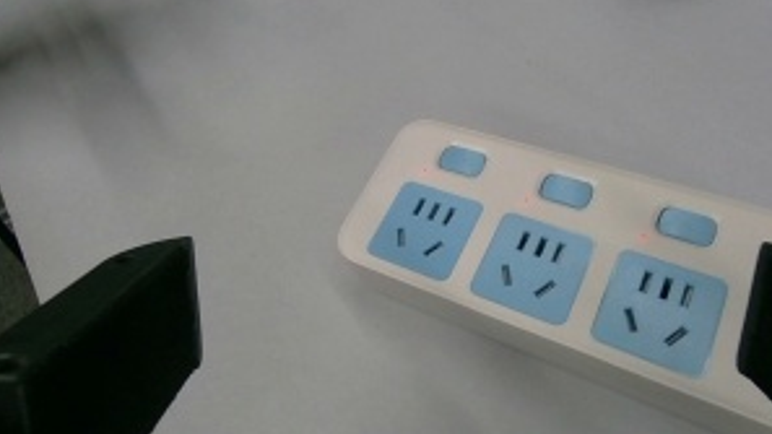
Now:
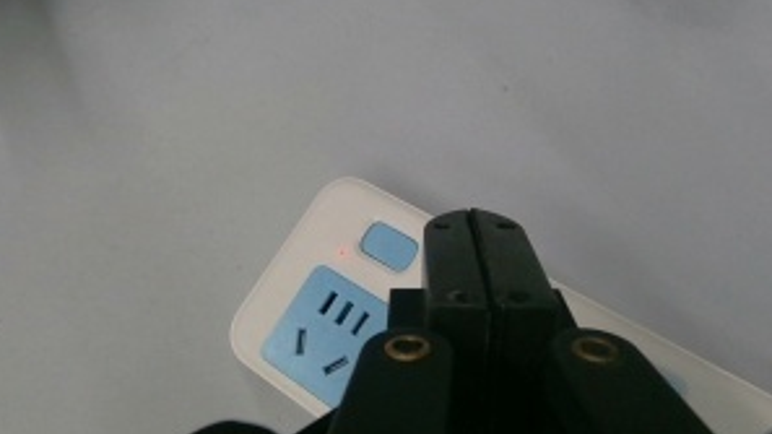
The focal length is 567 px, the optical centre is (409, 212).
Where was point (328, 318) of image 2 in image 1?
[421, 217]
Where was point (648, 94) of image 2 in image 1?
[644, 49]
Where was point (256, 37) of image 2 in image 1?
[313, 57]
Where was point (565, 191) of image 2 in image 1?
[592, 123]
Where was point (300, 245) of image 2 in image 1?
[387, 172]
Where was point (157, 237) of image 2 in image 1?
[247, 211]
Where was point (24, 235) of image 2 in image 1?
[124, 229]
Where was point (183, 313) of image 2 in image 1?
[279, 264]
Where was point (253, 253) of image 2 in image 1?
[335, 209]
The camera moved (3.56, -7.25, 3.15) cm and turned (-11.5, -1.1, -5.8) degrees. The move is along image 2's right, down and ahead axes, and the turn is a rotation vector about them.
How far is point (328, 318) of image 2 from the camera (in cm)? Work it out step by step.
In image 1: (421, 217)
Lens distortion: small
With the camera's turn undone = (421, 217) rotated by (11.5, 1.1, 5.8) degrees = (438, 104)
Disparity in y = 104 − 318 = -214 px
Pixels from centre = 104 − 212 = -108 px
Depth = (focal length × move down − pixels from centre × move ahead) / disparity = (567 × (-7.25) − (-108) × 3.15) / (-214) = (-4110.75 − (-340.2)) / (-214) = -3770.55 / (-214) = 17.6 cm
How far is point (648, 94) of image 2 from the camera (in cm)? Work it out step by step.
In image 1: (644, 49)
Lens distortion: small
With the camera's turn undone = (644, 49) rotated by (11.5, 1.1, 5.8) degrees = (699, -57)
Disparity in y = -57 − 94 = -151 px
Pixels from centre = -57 − 212 = -269 px
Depth = (focal length × move down − pixels from centre × move ahead) / disparity = (567 × (-7.25) − (-269) × 3.15) / (-151) = (-4110.75 − (-847.35)) / (-151) = -3263.4 / (-151) = 21.6 cm
